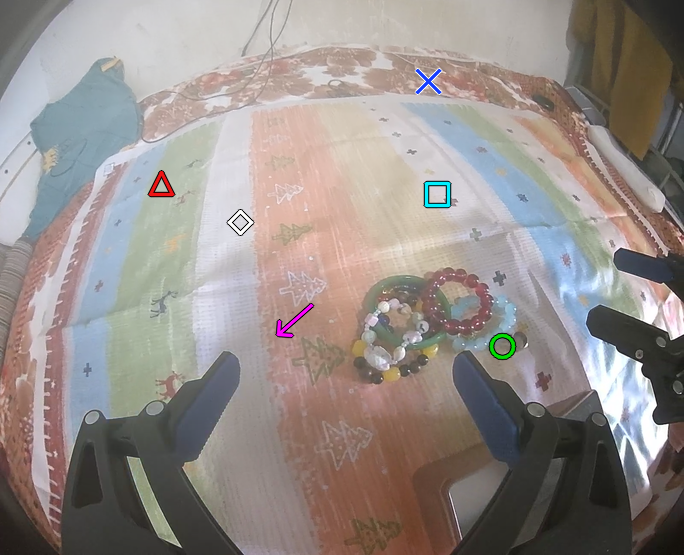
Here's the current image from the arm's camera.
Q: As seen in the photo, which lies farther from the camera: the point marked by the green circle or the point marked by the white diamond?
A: Of the two, the point marked by the green circle and the point marked by the white diamond, the farther is the point marked by the white diamond.
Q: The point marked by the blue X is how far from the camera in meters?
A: The point marked by the blue X sits 0.543 m from the camera.
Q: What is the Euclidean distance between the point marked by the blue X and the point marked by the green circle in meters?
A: Straight-line distance, the point marked by the blue X to the point marked by the green circle: 0.703 m.
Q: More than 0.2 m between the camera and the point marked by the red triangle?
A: yes
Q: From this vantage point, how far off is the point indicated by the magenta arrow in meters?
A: The distance between the lens and the point indicated by the magenta arrow is 0.208 m.
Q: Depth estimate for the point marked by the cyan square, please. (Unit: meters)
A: The point marked by the cyan square is at a depth of 0.299 m.
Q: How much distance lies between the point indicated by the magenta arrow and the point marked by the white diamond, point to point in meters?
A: The estimated distance from the point marked by the white diamond to the point indicated by the magenta arrow is 0.141 m.
